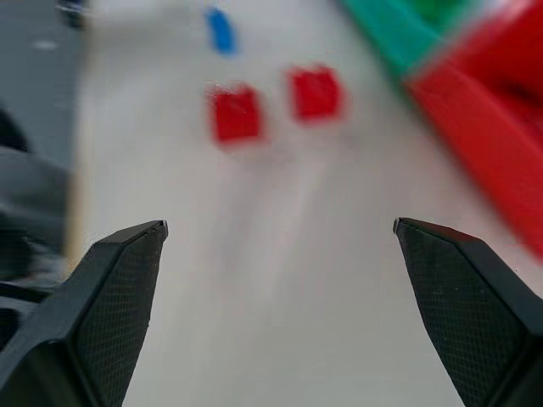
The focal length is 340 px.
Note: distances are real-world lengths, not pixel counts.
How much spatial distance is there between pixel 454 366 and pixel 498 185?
13.7 centimetres

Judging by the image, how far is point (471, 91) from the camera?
180 millimetres

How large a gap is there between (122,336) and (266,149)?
6.72 inches

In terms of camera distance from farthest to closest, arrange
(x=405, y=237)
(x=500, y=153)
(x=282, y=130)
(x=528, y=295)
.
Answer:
1. (x=282, y=130)
2. (x=500, y=153)
3. (x=405, y=237)
4. (x=528, y=295)

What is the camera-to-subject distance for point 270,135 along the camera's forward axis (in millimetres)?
231

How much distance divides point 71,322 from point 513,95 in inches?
9.32

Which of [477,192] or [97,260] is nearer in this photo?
[97,260]

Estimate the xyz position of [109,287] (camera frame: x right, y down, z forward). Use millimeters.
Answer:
(-31, 16, 64)

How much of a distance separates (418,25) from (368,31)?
4.7cm

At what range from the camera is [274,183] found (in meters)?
0.209

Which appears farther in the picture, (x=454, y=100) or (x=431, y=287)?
(x=454, y=100)

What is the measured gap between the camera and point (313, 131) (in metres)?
0.229

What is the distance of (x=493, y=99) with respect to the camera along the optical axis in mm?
173

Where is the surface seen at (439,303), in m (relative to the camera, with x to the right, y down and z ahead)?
(0.040, 0.024, 0.078)

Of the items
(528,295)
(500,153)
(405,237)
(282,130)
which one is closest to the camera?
(528,295)

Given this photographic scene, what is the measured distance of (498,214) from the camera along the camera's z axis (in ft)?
0.597

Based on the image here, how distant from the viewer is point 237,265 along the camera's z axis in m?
0.180

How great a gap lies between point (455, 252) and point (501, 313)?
16mm

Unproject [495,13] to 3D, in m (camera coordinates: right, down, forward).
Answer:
(0.116, -0.097, 0.168)

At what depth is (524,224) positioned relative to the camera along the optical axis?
0.167 m

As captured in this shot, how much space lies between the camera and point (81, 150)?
23.6cm

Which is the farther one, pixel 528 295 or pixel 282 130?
pixel 282 130
